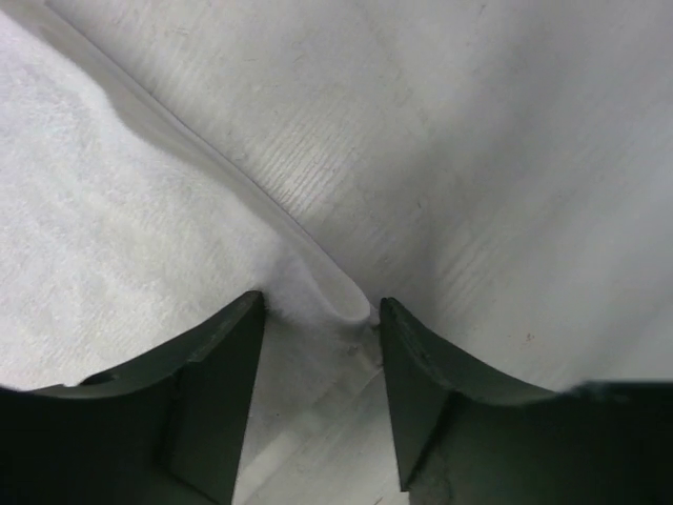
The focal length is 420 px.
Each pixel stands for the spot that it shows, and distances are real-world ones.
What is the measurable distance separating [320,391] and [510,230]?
0.296 feet

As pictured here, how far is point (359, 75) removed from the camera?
13.8 cm

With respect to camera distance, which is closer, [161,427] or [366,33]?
[161,427]

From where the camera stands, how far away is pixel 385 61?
13.7cm

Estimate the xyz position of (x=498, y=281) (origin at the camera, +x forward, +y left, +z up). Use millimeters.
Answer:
(147, -58, -9)

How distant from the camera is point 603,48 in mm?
130

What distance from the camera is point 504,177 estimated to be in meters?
0.14

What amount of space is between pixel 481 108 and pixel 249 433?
0.480ft

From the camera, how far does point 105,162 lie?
0.15 metres

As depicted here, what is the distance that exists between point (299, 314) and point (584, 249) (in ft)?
0.33

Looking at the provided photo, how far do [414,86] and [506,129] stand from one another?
0.111ft

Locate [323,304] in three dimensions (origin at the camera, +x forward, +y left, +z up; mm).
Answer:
(141, 4, -16)

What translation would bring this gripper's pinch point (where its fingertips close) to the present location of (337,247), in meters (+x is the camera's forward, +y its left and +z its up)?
(0.000, -0.006, 0.021)

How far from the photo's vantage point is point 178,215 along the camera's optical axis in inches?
5.67

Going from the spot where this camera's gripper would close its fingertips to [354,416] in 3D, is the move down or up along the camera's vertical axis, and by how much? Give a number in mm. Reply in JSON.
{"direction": "down", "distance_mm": 44}

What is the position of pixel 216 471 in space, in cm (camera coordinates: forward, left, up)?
(9.4, 2.7, -4.9)

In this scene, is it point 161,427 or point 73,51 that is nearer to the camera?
point 161,427

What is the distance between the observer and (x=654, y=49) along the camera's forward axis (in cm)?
12.9

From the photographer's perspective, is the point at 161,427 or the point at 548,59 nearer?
the point at 161,427

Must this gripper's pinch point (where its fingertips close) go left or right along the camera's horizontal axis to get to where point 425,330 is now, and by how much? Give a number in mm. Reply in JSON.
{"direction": "right", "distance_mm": 28}

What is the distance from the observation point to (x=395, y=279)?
0.15m

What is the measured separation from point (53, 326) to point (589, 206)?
0.20 metres

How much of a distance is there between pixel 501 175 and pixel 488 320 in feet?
0.17

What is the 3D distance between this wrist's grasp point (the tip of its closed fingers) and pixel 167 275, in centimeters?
5.8

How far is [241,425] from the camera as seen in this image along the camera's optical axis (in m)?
0.12
